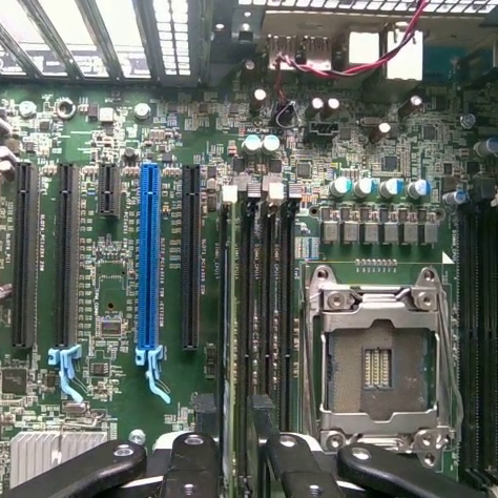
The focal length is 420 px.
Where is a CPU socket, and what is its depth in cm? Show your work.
Position in the image: (379, 356)
Opposite edges: (320, 371), (443, 361)
Apparent span = sqrt((443 - 320)**2 + (371 - 361)**2) = 123 px
Actual span ~ 6.3 cm
Depth = focal length * actual span / apparent span = 420 * 6.3 / 123 = 21.5 cm
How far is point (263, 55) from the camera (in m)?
0.212
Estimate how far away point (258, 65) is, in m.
0.213
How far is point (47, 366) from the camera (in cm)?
20.7
